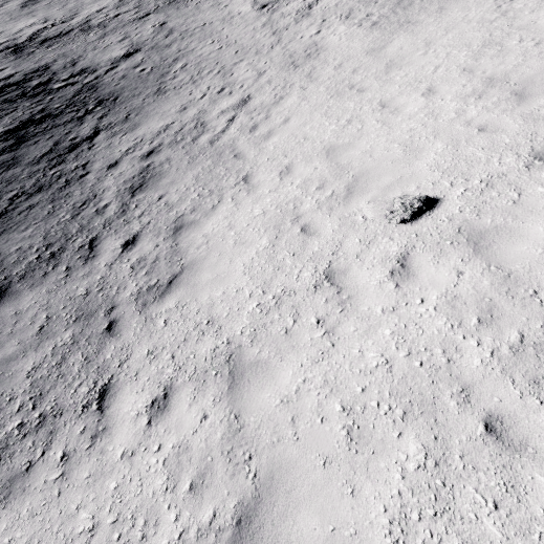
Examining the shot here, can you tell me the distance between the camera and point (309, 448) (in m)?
4.12

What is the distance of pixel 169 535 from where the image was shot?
3939mm

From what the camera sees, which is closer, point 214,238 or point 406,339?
point 406,339

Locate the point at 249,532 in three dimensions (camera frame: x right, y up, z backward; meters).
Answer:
(-0.24, -2.78, -3.77)

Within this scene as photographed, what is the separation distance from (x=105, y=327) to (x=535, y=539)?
6353 millimetres

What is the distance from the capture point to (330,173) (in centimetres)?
759

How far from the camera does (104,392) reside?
538cm

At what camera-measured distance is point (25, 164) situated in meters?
10.9

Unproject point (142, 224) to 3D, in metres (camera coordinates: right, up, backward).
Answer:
(-3.23, 1.19, -8.13)

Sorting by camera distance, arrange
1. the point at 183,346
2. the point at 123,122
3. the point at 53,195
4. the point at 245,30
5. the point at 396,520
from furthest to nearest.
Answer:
1. the point at 245,30
2. the point at 123,122
3. the point at 53,195
4. the point at 183,346
5. the point at 396,520

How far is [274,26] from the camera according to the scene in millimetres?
15974

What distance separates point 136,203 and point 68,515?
264 inches

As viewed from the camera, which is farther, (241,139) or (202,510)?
(241,139)

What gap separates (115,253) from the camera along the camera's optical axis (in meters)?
7.59

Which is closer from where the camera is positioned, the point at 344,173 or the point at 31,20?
the point at 344,173

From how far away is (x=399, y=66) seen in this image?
985 centimetres

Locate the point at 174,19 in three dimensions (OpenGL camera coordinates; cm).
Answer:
(-603, 1566, -1958)

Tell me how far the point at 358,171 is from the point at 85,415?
269 inches

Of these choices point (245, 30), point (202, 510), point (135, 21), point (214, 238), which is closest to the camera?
point (202, 510)

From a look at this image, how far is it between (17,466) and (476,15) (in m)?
15.6

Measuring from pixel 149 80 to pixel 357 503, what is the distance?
17.0 metres

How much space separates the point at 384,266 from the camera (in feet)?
18.0

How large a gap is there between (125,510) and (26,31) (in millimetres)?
31155
